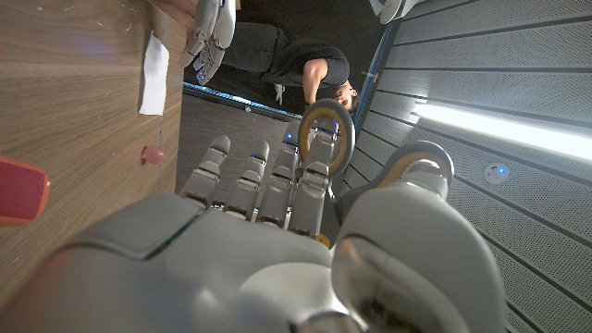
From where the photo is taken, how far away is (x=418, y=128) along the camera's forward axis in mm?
1612

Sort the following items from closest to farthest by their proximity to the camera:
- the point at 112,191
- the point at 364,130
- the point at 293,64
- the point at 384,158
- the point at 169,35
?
the point at 112,191, the point at 169,35, the point at 293,64, the point at 384,158, the point at 364,130

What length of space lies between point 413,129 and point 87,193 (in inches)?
73.00

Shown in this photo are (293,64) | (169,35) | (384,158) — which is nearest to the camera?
(169,35)

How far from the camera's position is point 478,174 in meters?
1.187

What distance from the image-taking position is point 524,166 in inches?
39.95

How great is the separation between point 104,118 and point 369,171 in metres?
2.031

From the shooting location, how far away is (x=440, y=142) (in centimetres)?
143.0

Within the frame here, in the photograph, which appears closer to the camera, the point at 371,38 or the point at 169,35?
the point at 169,35

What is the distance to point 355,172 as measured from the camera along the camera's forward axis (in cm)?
229.1

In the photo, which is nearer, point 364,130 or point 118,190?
point 118,190

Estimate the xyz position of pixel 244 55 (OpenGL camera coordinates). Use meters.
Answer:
(-0.343, 0.676, -1.269)

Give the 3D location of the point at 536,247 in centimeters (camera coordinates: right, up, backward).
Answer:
(108.1, -31.3, -94.2)

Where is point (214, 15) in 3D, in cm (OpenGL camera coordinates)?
(-14.8, 25.2, -35.3)

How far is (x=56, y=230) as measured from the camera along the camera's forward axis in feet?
0.818

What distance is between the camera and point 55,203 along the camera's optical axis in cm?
24.2

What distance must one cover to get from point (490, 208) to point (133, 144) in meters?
1.560

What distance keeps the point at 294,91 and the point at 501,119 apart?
1587 mm

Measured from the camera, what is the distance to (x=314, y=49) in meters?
1.357

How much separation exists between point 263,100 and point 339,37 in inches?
35.82

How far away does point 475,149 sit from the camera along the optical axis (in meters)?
1.222

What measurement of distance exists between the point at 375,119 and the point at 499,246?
1388mm
